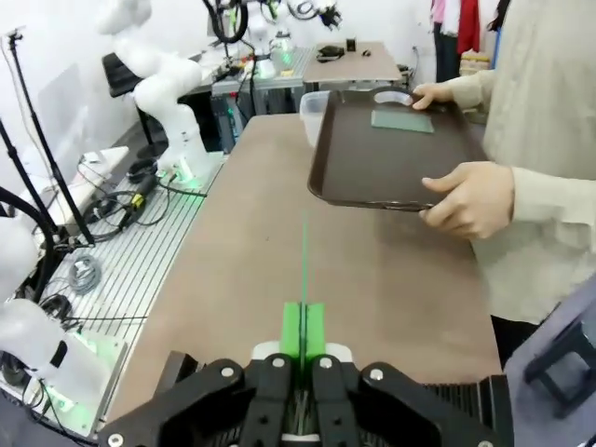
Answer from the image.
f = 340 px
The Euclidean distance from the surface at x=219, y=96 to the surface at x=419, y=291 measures 78.9 in.
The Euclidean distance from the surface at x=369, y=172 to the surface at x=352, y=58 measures 81.3 in.
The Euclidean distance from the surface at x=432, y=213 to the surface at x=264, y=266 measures 13.3 in.
